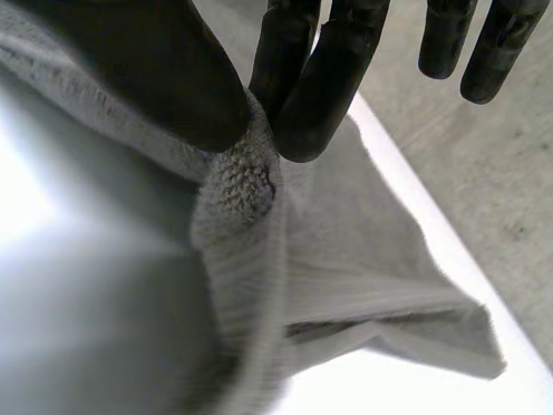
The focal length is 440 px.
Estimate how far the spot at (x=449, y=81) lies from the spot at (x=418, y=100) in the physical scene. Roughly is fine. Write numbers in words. Five centimetres
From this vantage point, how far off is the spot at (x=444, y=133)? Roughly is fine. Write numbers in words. Sixty-six centimetres
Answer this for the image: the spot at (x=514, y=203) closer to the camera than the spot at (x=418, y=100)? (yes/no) Yes
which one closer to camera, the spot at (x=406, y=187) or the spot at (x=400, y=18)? The spot at (x=406, y=187)
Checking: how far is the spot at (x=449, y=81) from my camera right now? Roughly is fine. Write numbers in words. Sixty-six centimetres
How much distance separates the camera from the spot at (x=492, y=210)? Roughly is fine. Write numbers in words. Sixty-one centimetres
